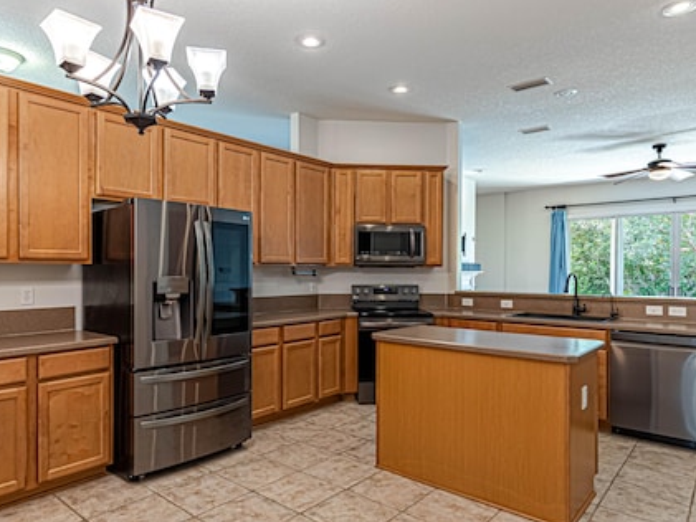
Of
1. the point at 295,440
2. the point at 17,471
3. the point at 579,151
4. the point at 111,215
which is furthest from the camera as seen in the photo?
the point at 579,151

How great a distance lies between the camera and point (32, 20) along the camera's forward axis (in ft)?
9.88

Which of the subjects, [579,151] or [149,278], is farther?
[579,151]

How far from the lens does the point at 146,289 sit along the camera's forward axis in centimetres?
296

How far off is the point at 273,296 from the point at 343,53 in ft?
7.62

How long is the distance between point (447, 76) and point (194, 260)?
248 cm

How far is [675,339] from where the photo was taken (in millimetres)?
3628

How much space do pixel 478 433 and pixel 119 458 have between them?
218 cm

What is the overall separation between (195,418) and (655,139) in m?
6.00

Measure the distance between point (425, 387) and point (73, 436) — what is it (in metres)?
2.09

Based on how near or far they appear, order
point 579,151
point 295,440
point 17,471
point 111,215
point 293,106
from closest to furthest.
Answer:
point 17,471, point 111,215, point 295,440, point 293,106, point 579,151

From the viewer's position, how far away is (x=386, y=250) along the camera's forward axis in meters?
4.96

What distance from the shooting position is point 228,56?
3.60 m

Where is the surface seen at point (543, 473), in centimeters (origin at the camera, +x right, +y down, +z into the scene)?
(99, 109, 252)

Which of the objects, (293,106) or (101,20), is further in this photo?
(293,106)

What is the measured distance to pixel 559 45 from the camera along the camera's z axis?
3.49 metres

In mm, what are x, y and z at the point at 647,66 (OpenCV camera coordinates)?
(2267, -1470, 3862)

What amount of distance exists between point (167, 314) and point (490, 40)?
110 inches

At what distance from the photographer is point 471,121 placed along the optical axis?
5233 millimetres

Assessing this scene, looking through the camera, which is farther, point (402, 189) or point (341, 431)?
point (402, 189)

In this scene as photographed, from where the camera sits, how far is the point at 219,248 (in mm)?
3394

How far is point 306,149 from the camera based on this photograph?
507 cm

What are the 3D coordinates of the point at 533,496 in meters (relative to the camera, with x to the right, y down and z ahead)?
(0.96, 1.22, 2.56)
